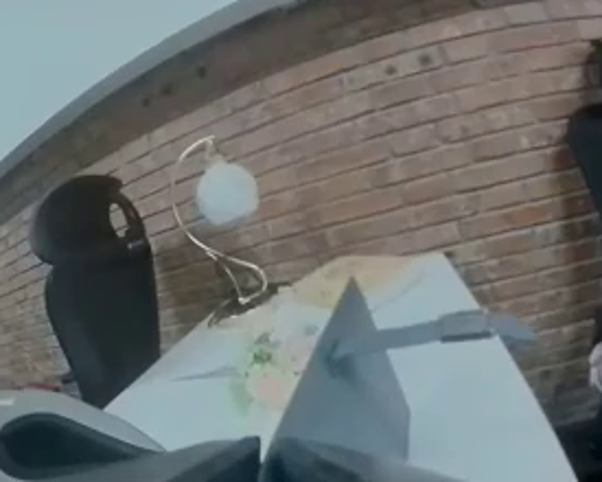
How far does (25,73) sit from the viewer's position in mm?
778

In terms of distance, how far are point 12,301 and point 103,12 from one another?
129.4 centimetres

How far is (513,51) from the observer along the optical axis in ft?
2.192

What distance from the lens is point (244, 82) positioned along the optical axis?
2.647 feet

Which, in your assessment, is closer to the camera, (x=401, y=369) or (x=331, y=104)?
(x=401, y=369)

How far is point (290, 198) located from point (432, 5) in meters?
0.589

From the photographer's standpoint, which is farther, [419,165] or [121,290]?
[419,165]

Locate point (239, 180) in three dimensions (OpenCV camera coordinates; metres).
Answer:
(-0.124, -0.124, 0.660)

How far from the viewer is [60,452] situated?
130mm

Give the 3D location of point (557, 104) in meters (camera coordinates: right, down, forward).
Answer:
(0.614, -0.338, 0.669)

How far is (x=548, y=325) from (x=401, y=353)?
2.137ft

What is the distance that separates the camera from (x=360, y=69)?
2.459 feet

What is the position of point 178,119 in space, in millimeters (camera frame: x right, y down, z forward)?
(-336, -344, 862)

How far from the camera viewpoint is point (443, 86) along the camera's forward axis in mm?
720

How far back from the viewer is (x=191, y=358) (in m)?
0.577

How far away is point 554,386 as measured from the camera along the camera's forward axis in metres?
0.791

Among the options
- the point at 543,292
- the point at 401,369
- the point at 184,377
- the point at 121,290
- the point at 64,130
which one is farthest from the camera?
the point at 64,130

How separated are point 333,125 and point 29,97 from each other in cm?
91.7

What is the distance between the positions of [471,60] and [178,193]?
0.832 m

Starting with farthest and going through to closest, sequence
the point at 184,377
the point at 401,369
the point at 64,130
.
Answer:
1. the point at 64,130
2. the point at 184,377
3. the point at 401,369

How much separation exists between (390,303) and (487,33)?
2.208 ft

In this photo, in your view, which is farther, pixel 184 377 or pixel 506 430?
pixel 184 377

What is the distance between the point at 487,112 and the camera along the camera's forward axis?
71.1cm
